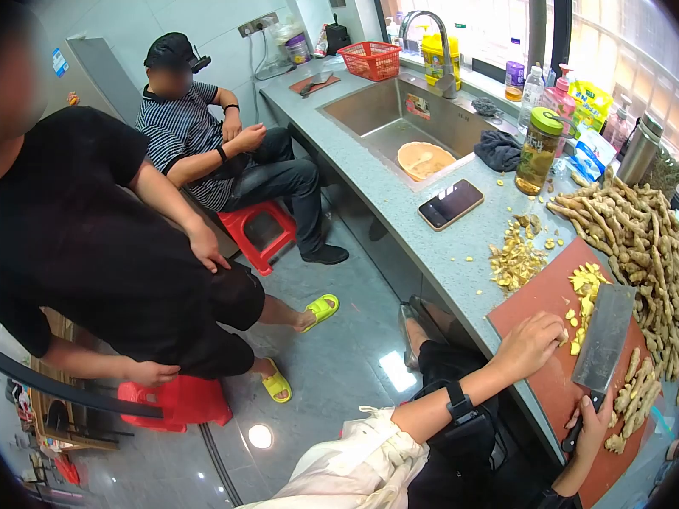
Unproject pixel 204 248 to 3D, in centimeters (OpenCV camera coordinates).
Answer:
(-34.3, -1.5, 59.9)

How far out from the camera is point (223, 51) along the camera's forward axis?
1.124 metres

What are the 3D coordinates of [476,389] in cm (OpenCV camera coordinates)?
(19.9, 19.8, 30.4)

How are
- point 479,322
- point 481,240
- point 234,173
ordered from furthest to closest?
point 234,173 > point 481,240 > point 479,322

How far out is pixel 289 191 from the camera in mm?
1159

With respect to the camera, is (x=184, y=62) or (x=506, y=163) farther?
(x=184, y=62)

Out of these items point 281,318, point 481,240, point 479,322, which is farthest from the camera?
point 281,318

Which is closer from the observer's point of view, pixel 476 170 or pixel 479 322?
pixel 479 322

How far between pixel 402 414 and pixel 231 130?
110.2 cm

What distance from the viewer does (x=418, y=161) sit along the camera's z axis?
864 millimetres

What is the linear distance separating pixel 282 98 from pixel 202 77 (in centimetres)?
73.7

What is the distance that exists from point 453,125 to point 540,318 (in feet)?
2.474

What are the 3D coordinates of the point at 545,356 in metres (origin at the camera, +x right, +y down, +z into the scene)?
(0.311, 0.157, 0.279)

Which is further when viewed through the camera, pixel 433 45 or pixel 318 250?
pixel 318 250

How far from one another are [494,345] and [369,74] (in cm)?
106.2

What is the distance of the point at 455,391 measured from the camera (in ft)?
1.049

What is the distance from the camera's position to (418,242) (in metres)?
0.494

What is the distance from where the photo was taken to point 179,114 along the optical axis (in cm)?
78.2

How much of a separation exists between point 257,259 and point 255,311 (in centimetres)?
63.8

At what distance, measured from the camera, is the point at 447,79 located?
2.048ft

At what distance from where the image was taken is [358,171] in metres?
0.635

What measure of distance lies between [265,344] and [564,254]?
53.30 inches

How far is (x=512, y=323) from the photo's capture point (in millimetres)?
360
